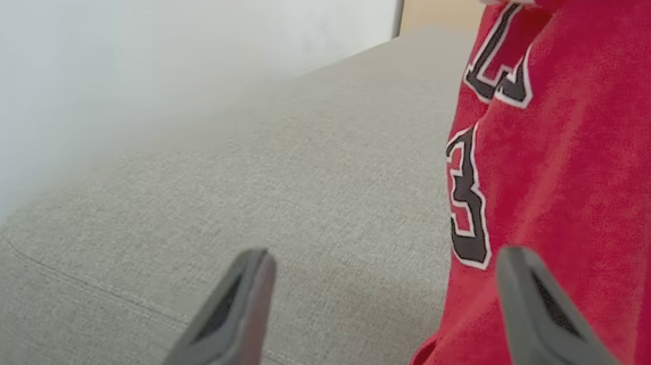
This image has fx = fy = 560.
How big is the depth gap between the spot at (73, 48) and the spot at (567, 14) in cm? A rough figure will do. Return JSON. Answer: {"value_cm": 51}
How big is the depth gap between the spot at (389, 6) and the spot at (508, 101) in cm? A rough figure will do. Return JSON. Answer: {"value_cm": 126}
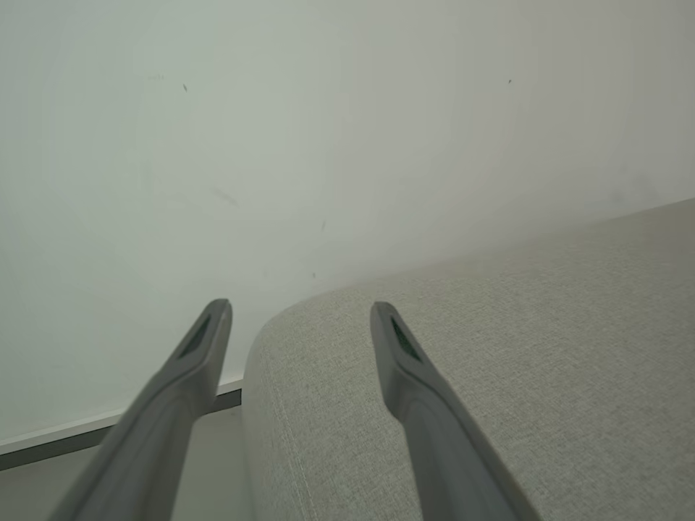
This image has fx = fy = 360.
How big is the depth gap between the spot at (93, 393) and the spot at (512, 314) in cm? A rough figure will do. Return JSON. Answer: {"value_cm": 27}
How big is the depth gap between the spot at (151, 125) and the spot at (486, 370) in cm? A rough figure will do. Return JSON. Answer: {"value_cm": 23}
